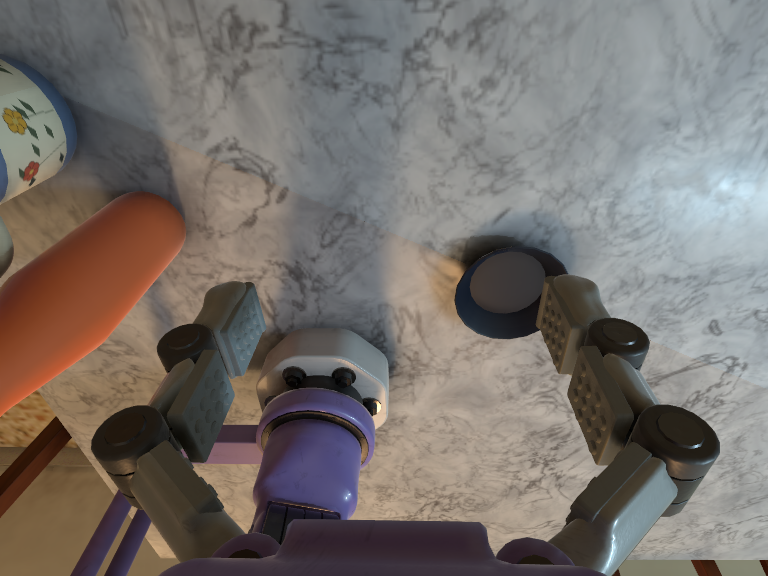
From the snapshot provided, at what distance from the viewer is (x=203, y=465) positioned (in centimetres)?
63.8

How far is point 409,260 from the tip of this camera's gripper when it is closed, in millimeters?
304

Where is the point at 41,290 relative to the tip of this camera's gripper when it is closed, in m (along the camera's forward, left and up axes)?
(0.144, 0.218, 0.002)

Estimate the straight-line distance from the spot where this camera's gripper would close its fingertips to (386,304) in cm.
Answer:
33.3

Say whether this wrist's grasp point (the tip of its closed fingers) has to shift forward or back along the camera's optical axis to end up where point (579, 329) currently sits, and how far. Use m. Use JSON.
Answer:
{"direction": "back", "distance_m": 0.025}

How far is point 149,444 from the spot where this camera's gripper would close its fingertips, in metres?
0.07

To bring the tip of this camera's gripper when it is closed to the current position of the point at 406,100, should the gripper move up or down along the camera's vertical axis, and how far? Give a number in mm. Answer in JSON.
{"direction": "up", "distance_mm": 153}

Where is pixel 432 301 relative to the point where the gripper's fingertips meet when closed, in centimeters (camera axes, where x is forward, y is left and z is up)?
(32.9, -4.7, -1.0)

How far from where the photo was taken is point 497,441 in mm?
587

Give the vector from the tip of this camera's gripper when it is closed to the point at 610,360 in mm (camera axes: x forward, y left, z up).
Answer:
(-36, -45, -12)

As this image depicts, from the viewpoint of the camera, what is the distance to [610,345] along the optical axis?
0.320ft

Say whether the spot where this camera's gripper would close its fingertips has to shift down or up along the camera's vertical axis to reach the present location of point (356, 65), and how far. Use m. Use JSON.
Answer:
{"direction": "up", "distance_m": 0.174}

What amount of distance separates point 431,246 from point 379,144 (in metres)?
0.11

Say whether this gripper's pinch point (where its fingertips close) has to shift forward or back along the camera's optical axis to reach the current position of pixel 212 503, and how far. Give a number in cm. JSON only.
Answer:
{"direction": "back", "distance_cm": 5.5}

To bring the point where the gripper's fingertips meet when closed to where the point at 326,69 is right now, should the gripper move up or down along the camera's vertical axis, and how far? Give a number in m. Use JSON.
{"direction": "up", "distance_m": 0.172}

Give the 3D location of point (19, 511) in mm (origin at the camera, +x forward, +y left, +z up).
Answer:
(1663, 1382, -847)

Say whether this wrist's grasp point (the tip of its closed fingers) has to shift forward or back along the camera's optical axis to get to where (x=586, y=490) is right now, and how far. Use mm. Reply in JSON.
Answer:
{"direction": "back", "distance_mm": 58}

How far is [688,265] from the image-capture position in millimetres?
425

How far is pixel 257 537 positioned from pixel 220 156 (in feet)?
1.20

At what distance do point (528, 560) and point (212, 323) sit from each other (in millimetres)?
86
